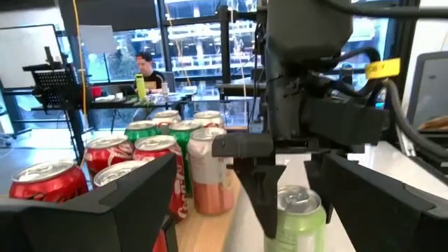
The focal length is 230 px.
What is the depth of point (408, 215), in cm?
6.0
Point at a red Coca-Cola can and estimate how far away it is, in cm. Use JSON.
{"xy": [50, 182], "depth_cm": 22.8}
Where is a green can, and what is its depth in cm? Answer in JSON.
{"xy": [301, 213], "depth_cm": 22.0}
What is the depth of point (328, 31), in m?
0.166
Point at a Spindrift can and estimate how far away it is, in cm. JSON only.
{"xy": [208, 117], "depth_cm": 44.0}
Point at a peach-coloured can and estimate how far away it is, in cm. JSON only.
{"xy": [213, 197], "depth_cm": 33.9}
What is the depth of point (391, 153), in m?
0.614
